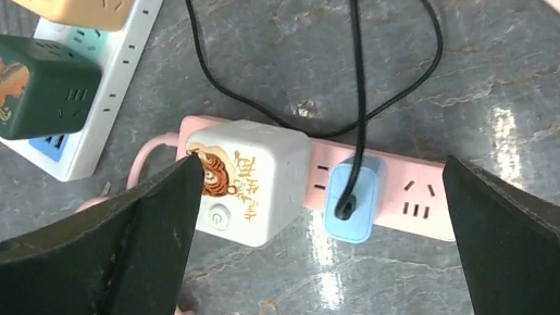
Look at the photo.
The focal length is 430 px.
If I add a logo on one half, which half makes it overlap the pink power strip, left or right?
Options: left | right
right
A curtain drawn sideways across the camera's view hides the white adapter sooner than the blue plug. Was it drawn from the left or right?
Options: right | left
left
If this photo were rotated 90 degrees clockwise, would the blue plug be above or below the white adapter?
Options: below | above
below
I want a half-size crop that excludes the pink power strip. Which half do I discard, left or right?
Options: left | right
right
